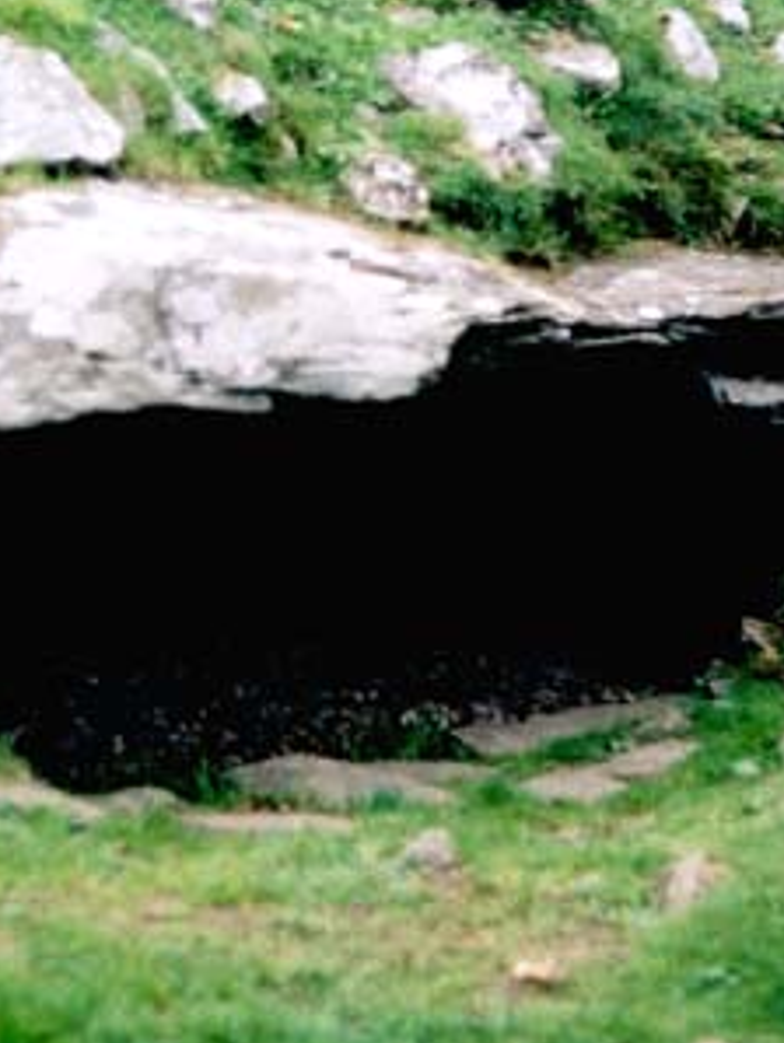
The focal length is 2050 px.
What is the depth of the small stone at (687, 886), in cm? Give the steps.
Endpoints: (710, 856), (660, 908)
True size ≈ 25.4 cm
Size in the image = √((710 − 660)² + (908 − 856)²) = 72 px
Distance from the camera = focal length × true size ÷ size in the image = 2050 × 25.4 ÷ 72 = 723.2 cm
